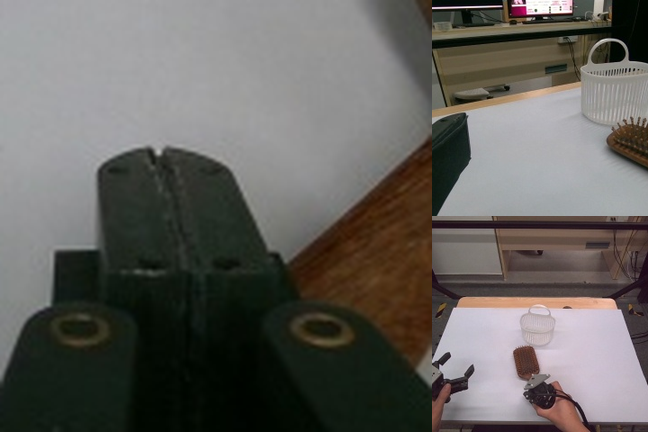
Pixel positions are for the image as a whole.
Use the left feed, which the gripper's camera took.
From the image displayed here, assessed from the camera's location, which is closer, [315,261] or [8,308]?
[315,261]

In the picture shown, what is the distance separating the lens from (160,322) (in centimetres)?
7.9

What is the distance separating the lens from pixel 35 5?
5.32 inches

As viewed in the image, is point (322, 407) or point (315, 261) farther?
point (315, 261)

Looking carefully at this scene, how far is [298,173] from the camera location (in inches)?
5.13

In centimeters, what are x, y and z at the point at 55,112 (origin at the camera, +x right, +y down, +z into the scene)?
(-2.9, -1.9, 12.8)

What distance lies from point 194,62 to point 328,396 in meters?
0.084

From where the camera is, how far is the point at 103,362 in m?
0.067

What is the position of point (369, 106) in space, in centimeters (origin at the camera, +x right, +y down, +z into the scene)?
(2.7, -2.0, 13.6)

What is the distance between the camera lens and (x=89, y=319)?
0.073 m

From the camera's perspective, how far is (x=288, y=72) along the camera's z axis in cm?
13.7

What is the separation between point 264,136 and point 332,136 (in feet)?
0.039

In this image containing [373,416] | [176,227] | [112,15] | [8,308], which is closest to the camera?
[373,416]

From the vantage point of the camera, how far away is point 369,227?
3.80 inches

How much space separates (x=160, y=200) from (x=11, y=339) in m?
0.041

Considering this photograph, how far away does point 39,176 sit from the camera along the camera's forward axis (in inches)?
4.89

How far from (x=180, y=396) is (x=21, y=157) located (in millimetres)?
61
